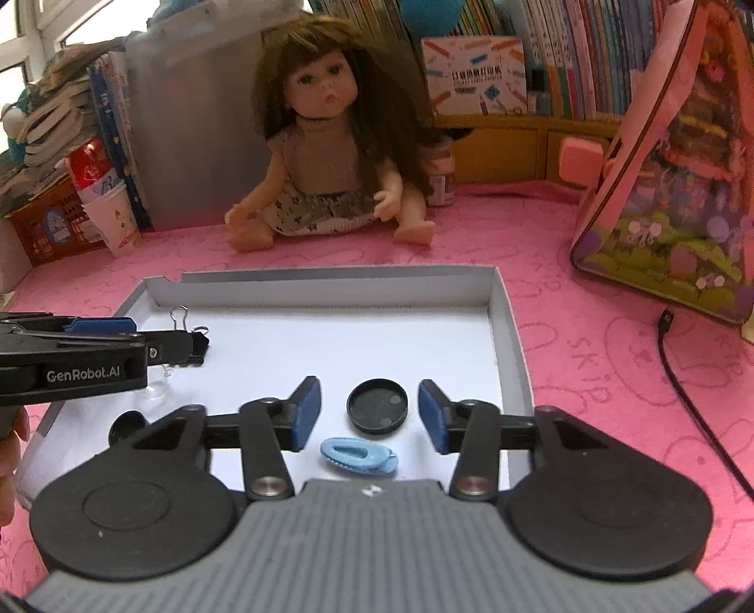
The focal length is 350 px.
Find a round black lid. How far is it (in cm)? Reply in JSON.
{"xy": [377, 411], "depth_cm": 18.3}
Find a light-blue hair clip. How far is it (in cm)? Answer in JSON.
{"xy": [357, 458], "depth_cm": 15.8}
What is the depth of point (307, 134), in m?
0.32
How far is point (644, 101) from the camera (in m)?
0.17
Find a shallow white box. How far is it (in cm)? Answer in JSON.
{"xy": [509, 330], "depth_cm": 18.7}
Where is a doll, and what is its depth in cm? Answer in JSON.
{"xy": [330, 156], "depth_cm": 32.4}
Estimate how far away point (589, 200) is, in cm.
26.2
